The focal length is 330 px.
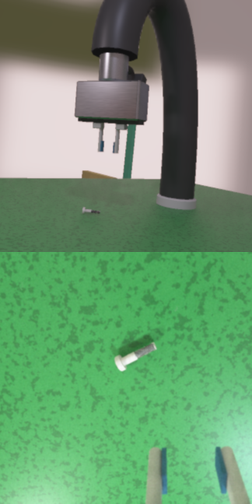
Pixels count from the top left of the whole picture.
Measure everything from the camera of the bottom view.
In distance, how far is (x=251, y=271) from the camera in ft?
0.717

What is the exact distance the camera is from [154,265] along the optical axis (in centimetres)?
22.3

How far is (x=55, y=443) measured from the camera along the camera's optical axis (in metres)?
0.278

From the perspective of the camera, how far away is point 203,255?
0.218 meters

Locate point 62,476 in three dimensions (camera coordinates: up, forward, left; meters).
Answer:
(-0.084, 0.288, 0.054)

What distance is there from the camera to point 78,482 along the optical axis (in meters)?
0.289

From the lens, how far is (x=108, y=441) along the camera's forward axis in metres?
0.273

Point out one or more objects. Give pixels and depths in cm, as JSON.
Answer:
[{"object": "bolt", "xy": [134, 356], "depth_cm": 23.8}]

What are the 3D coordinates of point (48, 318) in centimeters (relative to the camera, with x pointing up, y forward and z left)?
(4.2, 24.3, 5.5)

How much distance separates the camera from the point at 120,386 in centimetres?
25.5

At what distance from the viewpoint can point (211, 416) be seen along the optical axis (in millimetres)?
257
